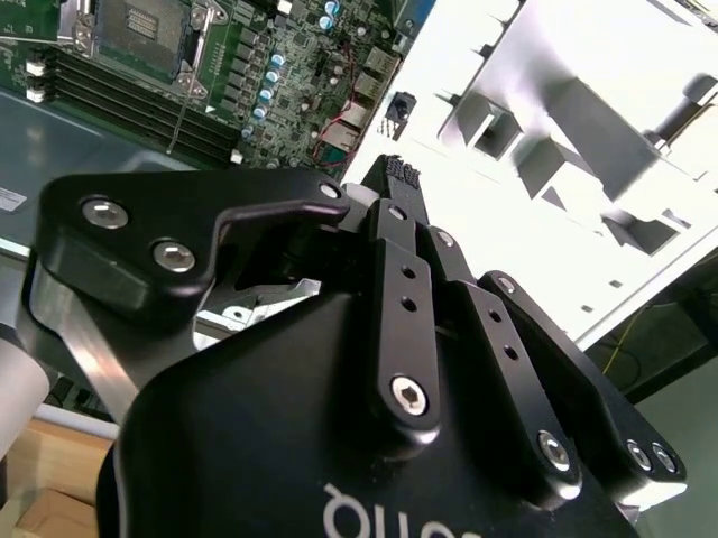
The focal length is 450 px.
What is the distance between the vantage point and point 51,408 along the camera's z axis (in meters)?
1.036

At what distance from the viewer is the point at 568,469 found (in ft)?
0.241

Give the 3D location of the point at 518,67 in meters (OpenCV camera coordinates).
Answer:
(0.116, -0.144, 0.317)

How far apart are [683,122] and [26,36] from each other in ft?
1.578

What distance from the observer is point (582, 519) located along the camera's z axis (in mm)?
77

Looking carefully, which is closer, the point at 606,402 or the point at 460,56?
the point at 606,402

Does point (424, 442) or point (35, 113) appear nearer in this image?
point (424, 442)

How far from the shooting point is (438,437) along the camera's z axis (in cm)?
7.6

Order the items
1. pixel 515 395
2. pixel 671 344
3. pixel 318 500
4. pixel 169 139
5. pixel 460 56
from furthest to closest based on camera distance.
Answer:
pixel 671 344 > pixel 169 139 > pixel 460 56 > pixel 515 395 > pixel 318 500

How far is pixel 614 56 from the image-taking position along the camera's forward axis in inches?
12.14

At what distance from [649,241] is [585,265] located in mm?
68

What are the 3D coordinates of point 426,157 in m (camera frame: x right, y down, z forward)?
(0.058, -0.091, 0.369)

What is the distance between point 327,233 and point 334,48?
0.759 ft

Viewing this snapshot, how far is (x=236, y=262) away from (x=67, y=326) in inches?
1.39

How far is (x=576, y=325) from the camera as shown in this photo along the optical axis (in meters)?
0.484

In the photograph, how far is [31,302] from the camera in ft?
0.268

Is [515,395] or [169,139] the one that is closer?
[515,395]

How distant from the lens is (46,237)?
0.231 feet

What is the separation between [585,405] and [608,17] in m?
0.300

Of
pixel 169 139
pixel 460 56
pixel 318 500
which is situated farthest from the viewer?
pixel 169 139

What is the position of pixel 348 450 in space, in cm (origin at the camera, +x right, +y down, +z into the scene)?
(-0.1, 2.7, 6.6)

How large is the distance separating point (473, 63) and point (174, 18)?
0.209m

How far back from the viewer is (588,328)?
1.597 feet
